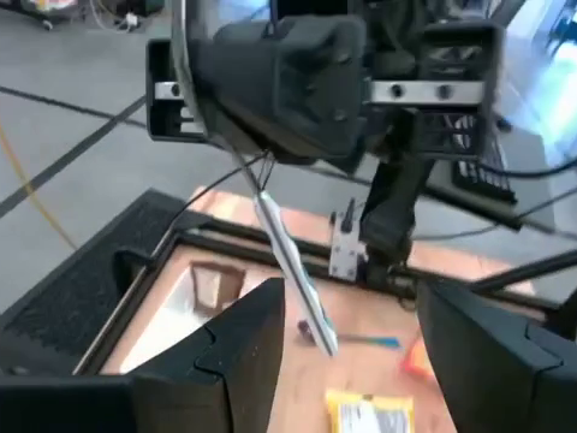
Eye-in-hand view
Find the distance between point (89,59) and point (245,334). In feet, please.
13.0
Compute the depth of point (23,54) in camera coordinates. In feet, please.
10.6
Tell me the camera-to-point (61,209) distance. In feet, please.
6.4
